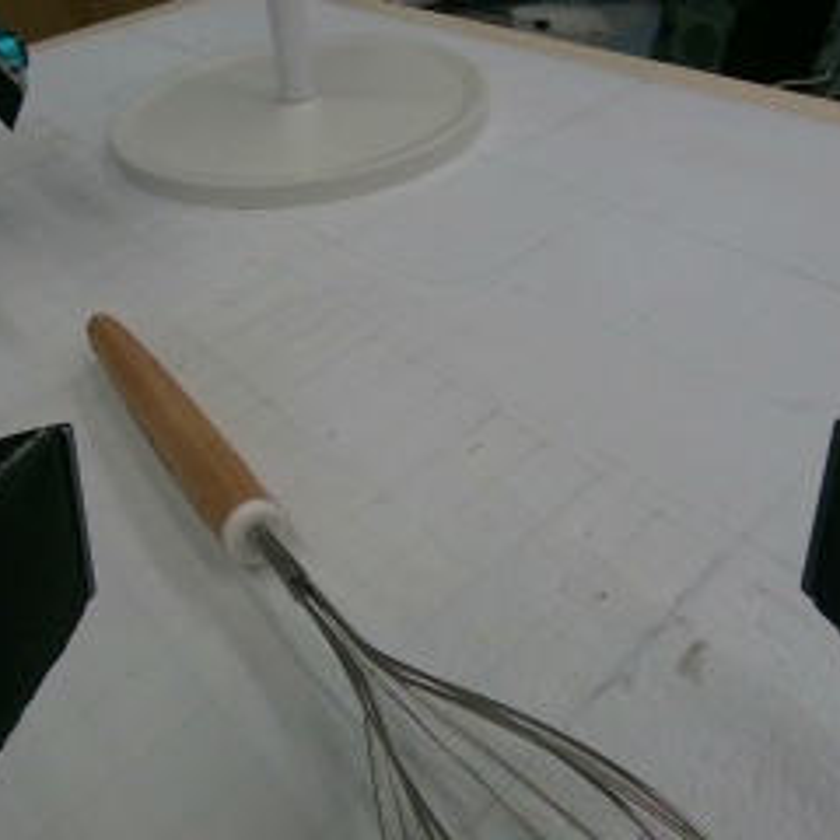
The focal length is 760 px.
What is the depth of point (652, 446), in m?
0.223
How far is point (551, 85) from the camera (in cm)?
42.8
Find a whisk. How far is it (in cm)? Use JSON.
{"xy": [491, 775], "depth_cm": 16.0}
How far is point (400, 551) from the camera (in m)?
0.204
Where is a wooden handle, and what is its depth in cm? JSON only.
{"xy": [211, 474], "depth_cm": 20.0}
